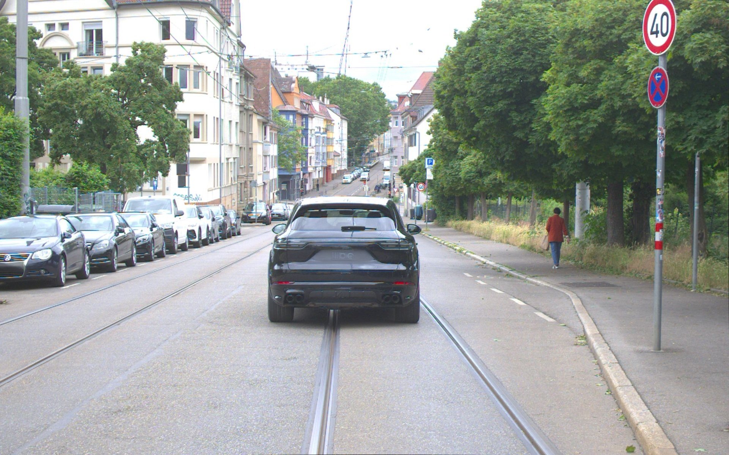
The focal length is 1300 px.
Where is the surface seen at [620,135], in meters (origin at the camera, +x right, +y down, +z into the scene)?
(4.84, -1.63, 24.39)

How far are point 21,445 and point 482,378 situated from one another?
4.82 meters

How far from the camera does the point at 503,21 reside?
30.7 meters

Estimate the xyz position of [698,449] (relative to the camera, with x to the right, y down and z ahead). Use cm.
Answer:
(211, 141, 814)

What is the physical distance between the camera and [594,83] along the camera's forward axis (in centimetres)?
2467

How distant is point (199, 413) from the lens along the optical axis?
32.3 ft

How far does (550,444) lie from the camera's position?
8797mm

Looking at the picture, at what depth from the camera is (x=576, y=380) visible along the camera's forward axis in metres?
12.1

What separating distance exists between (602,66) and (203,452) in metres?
17.1

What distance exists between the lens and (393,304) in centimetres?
1614

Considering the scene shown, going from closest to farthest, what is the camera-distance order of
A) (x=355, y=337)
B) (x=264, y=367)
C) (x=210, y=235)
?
(x=264, y=367) < (x=355, y=337) < (x=210, y=235)

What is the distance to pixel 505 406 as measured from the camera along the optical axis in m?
10.4

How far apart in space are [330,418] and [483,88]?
21370 millimetres

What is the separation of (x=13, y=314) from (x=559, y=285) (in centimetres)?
1215

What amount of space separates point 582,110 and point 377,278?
9917mm

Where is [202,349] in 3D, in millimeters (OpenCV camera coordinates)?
(-1733, 1376, 14169)

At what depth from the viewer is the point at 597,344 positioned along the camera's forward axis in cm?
1513

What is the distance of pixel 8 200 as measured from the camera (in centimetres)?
3514

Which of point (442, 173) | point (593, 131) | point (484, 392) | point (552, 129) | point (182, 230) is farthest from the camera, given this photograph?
point (442, 173)

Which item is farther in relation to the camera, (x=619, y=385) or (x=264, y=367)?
(x=264, y=367)

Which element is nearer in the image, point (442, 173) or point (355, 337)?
point (355, 337)

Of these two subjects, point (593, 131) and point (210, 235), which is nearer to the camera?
point (593, 131)

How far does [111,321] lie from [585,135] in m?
10.8
